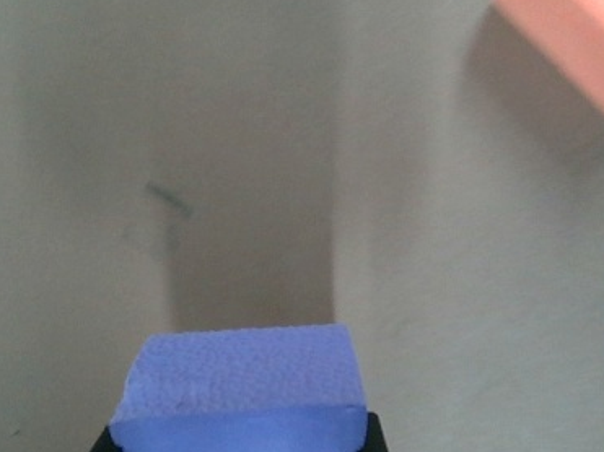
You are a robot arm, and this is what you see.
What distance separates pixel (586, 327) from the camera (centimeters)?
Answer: It's about 22.4 cm away.
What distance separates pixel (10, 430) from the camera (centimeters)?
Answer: It's about 25.8 cm away.
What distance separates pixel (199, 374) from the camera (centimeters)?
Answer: It's about 14.8 cm away.
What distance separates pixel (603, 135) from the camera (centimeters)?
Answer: It's about 21.5 cm away.
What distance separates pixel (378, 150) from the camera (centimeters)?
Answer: It's about 22.5 cm away.
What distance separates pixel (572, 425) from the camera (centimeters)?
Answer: It's about 23.0 cm away.
